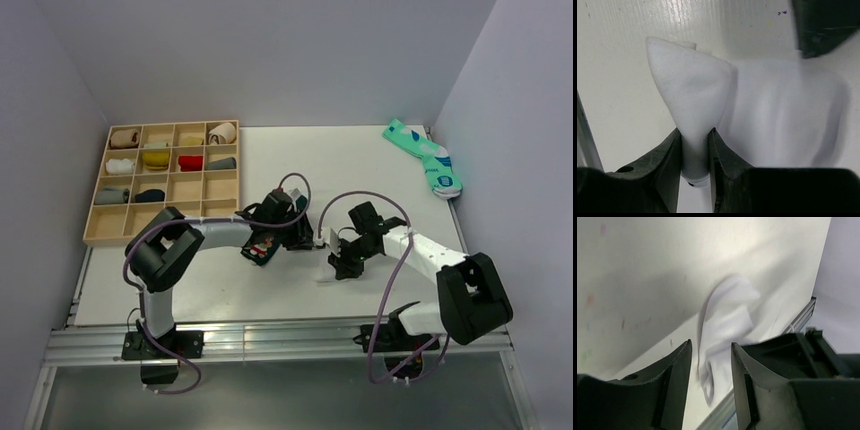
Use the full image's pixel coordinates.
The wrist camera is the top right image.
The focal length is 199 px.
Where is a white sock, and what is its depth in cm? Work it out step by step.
Pixel: (779, 113)
Edges: (670, 113), (847, 85)
Apparent size = sqrt((847 - 670)^2 + (113 - 85)^2) = 179 px
Real size ≈ 12.8 cm
Depth = focal length * real size / apparent size = 199 * 12.8 / 179 = 14.2 cm
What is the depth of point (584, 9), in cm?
15.8
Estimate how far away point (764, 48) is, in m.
0.144
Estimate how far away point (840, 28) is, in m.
0.131
